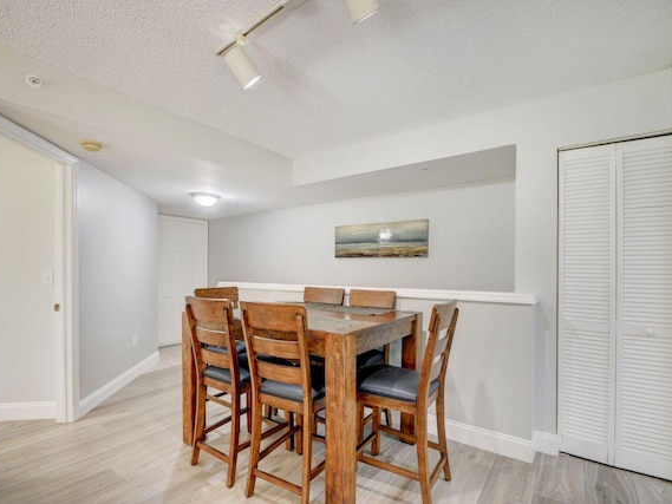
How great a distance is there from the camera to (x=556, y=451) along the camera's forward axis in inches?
86.3

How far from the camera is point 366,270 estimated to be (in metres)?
4.05

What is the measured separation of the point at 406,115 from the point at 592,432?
2.51 metres

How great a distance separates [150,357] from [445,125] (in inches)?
165

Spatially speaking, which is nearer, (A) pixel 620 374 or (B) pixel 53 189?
(A) pixel 620 374

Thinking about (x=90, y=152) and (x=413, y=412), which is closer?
(x=413, y=412)

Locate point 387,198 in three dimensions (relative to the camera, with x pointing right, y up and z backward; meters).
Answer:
(0.61, 0.62, -3.90)

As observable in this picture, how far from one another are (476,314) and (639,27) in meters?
1.79

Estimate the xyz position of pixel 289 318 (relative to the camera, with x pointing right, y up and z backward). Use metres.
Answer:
(-0.22, -0.31, -1.59)

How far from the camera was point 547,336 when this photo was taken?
89.0 inches

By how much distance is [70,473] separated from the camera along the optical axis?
2.01m

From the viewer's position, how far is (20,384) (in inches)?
109

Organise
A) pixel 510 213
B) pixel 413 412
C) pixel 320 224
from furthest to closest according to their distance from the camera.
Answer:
pixel 320 224 > pixel 510 213 > pixel 413 412

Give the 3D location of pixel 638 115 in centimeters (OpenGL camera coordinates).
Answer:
(184, 83, -201)

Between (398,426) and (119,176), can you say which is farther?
(119,176)

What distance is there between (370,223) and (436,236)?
0.83 meters

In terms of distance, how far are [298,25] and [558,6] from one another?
1.20m

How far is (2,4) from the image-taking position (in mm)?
1532

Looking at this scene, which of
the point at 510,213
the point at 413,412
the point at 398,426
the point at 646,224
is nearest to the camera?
the point at 413,412

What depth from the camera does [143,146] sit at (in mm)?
2508

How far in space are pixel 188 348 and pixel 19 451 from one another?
1.25 meters

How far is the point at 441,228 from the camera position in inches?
139

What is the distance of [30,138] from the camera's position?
223cm
